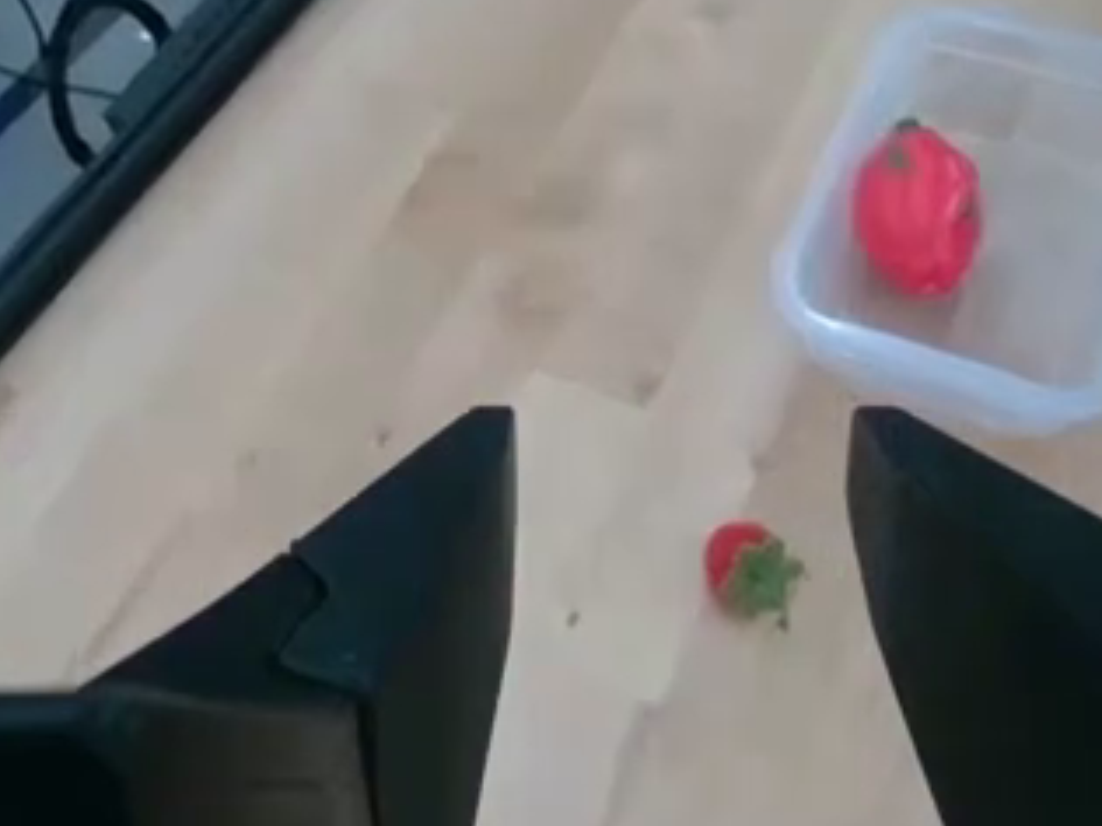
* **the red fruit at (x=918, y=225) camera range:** 40.3cm.
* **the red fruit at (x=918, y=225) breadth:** 5.3cm.
